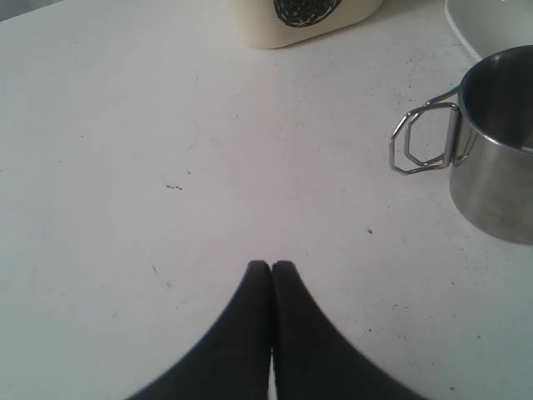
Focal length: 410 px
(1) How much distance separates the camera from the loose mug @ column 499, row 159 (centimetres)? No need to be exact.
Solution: Roughly 19 cm.
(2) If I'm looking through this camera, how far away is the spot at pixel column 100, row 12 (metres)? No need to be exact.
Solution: It's about 0.57 m away.
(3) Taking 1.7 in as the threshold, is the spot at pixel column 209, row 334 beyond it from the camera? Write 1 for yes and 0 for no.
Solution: 1
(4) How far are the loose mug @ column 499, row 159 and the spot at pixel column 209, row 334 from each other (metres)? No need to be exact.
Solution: That's roughly 0.17 m.
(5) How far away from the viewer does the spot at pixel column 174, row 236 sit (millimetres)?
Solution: I'd estimate 287 mm.
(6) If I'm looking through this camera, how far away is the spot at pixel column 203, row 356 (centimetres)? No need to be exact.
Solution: The camera is 7 cm from the spot at pixel column 203, row 356.
